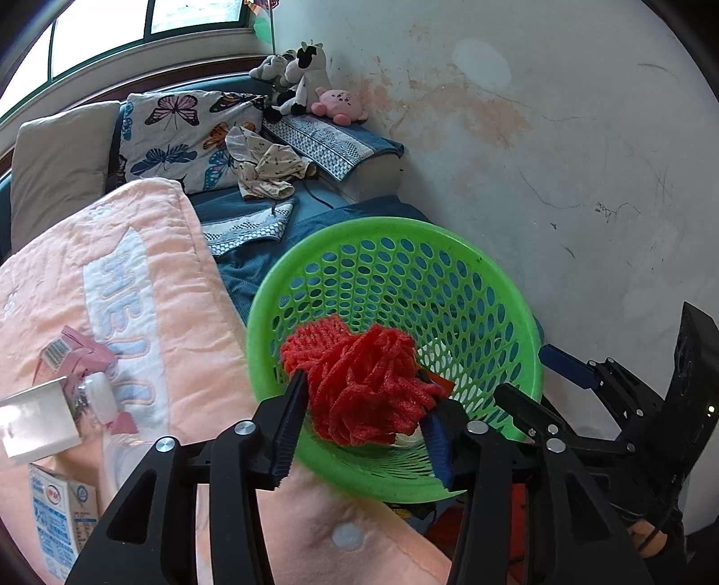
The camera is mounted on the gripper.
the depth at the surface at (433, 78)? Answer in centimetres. Roughly 64 cm.
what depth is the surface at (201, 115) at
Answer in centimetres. 72 cm from the camera.
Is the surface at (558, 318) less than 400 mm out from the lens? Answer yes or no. no
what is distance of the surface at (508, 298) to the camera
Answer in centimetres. About 27 cm.
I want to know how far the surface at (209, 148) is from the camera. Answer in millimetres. It's about 772 mm away.
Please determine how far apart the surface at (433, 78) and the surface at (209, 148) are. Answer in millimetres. Straight line: 804 mm.
